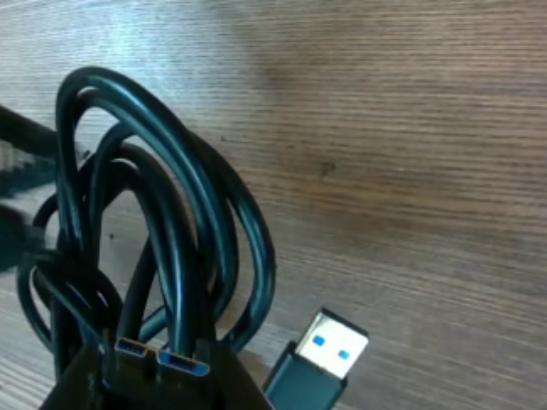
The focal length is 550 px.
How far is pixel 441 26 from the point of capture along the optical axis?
0.23 meters

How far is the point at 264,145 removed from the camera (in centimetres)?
25.9

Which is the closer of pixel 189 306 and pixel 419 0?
pixel 189 306

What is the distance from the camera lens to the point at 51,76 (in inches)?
12.21

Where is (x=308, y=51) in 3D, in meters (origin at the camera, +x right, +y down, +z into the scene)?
(0.015, -0.069, 0.249)

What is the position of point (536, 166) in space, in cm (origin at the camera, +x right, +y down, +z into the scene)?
(9.3, -1.5, 22.0)

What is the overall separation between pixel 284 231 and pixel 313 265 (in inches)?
0.77

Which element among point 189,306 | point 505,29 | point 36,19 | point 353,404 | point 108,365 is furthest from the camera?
point 36,19

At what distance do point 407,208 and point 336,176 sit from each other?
0.03 meters

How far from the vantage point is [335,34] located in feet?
0.80

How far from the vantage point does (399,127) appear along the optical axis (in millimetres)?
237

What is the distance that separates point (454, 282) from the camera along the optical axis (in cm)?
23.3

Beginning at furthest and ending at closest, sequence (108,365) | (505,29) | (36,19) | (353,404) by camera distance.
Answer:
(36,19) → (353,404) → (505,29) → (108,365)

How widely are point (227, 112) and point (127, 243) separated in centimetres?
9.2

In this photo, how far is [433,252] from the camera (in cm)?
23.5

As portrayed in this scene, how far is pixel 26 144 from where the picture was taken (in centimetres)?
20.5

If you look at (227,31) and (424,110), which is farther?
(227,31)

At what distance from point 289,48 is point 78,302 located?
0.16m

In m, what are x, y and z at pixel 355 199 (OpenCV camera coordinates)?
(0.033, -0.003, 0.245)

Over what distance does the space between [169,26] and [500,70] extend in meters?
0.15

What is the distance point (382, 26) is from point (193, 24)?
0.09 meters

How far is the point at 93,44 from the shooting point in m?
0.30

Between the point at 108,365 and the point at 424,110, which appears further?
the point at 424,110
